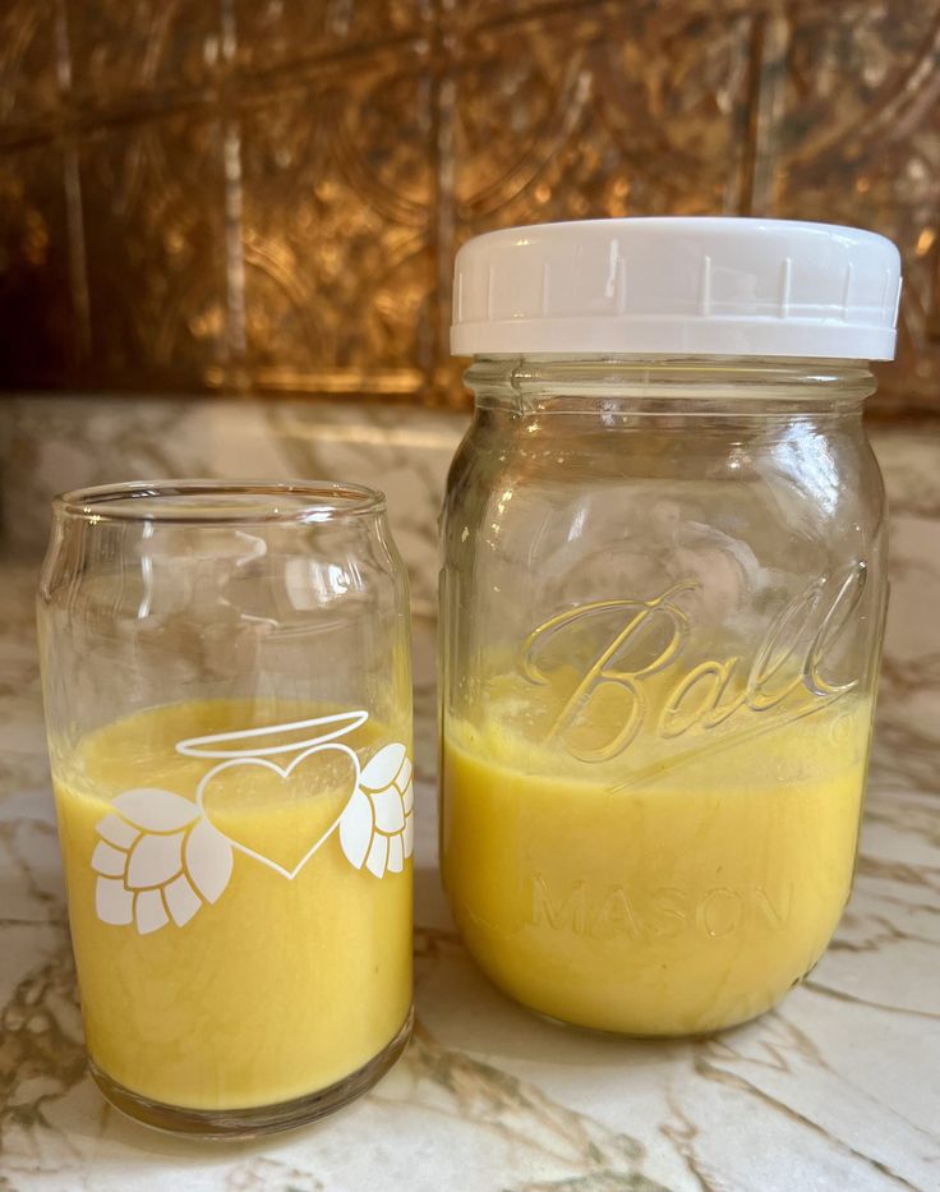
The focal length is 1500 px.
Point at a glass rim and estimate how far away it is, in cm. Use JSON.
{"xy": [165, 492], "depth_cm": 33.2}
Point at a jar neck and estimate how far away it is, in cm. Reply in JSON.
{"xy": [668, 385], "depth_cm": 30.8}
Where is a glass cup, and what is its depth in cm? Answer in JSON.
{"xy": [233, 792], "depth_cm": 29.6}
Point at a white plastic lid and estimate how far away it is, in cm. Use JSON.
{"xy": [677, 288], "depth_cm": 28.6}
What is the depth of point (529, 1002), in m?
0.342
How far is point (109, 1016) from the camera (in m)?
0.310
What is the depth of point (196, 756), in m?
0.296
